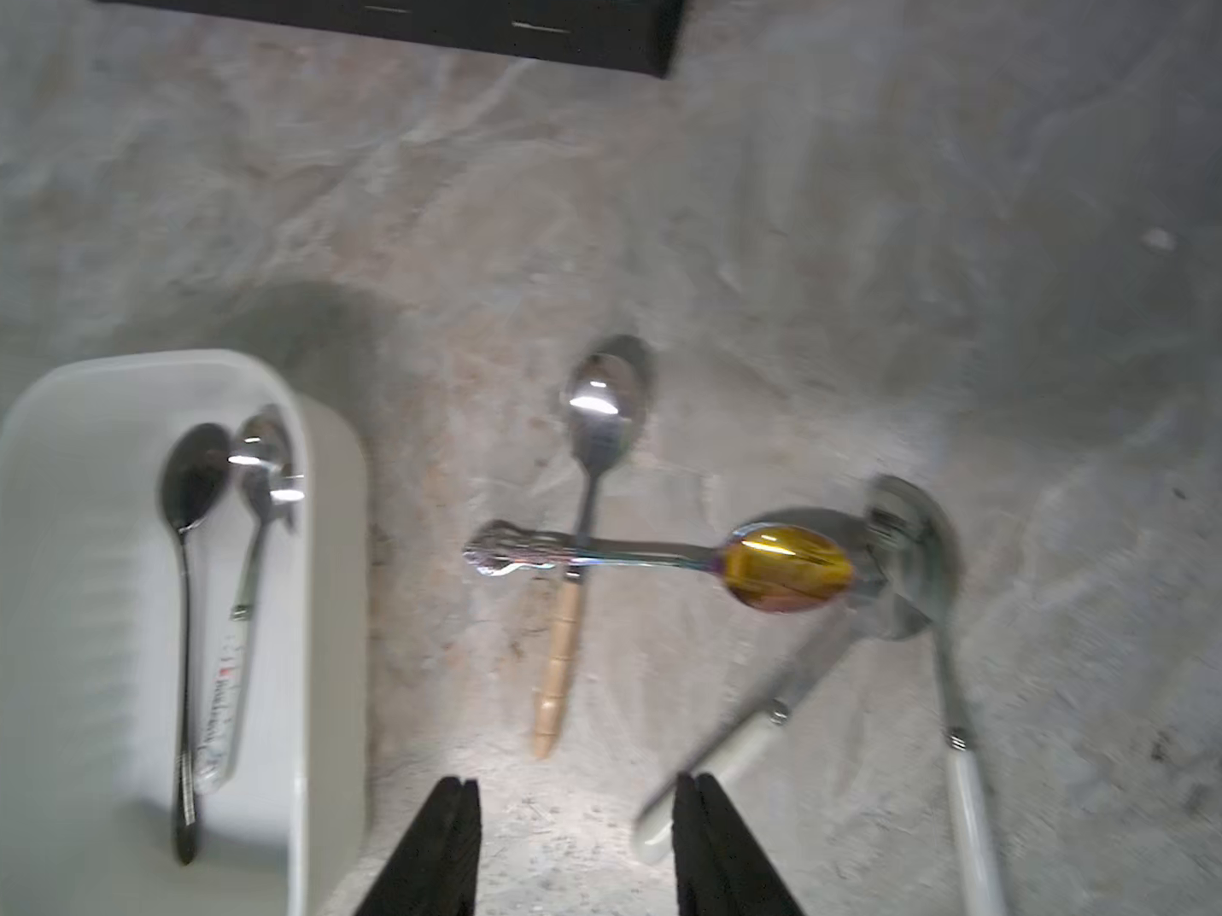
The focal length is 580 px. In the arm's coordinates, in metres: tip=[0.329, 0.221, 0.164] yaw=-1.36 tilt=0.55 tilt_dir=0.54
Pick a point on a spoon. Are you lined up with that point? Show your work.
Spoon: pixel (193, 475)
Going straight down, the gripper lands at: (635, 620)
Gap right in the image ≈ -0.222 m
Gap up in the image ≈ 0.061 m
Image right, in the arm's axes = (cos(yaw), sin(yaw)) = (cos(-1.36), sin(-1.36)) = (0.209, -0.978)
Image up, in the arm's axes = (-sin(yaw), cos(yaw)) = (0.978, 0.209)
Move = gap right · image right + gap up · image up = -0.222 · (0.209, -0.978) + 0.061 · (0.978, 0.209) = (0.013, 0.230) m
Target = tip + move = (0.329, 0.221) + (0.013, 0.230) = (0.342, 0.451) m
Distance to move = √(0.013² + 0.230²) = 0.230 m
Lined up (within 0.02 m)? 0.230 ≥ 0.02, so no
